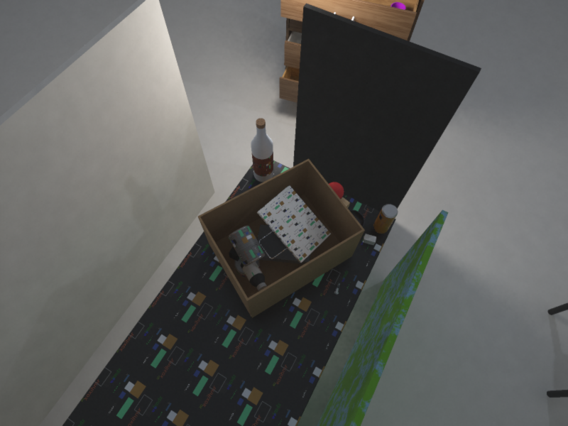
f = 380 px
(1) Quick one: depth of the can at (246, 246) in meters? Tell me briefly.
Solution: Estimated at 1.15 m.
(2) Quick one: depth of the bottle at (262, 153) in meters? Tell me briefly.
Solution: Estimated at 1.29 m.
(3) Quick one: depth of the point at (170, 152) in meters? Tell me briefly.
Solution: Estimated at 1.54 m.
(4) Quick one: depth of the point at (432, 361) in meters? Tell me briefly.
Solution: Estimated at 1.74 m.
